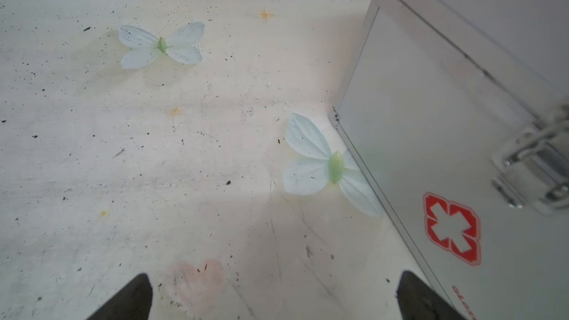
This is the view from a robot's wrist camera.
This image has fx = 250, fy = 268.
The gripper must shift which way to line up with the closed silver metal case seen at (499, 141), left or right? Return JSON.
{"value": "right"}
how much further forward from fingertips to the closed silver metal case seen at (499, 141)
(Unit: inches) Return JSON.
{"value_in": 1.4}
